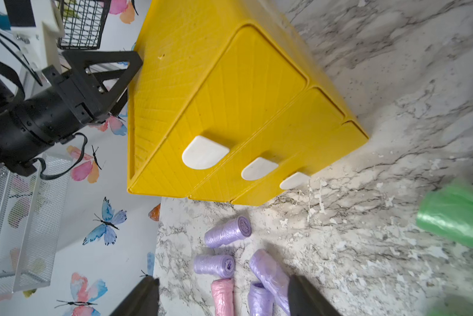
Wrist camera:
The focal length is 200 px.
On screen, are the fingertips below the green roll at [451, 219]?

Yes.

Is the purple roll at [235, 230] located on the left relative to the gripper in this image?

No.

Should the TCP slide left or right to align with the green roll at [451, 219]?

Right.

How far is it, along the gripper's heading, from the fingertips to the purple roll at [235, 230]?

209mm.

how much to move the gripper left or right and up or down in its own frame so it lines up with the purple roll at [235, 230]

Right by 28mm, then down by 148mm.

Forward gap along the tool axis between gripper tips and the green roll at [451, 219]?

71mm.

